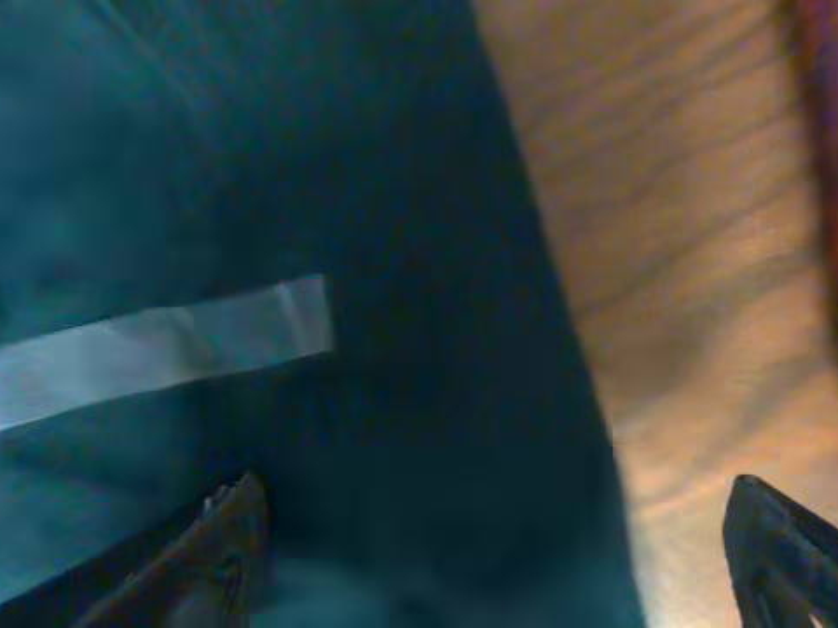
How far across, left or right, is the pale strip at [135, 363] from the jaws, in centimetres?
Left 7.8 cm.

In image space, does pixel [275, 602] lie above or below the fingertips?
Below.

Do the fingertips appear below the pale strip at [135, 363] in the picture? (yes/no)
Yes.

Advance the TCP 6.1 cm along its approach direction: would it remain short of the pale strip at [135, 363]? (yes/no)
No.

